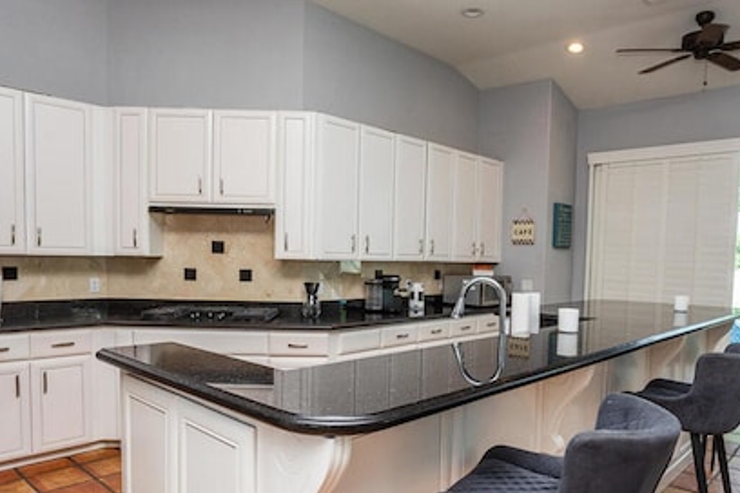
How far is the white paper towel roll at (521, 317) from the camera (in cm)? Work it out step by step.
Opposite edges: (520, 291), (520, 337)
Real size ≈ 18.8 cm
Size in pixels = 337 - 291 = 46 px
Focal length ≈ 570 px
Depth = focal length * real size / size in pixels = 570 * 18.8 / 46 = 233.0 cm
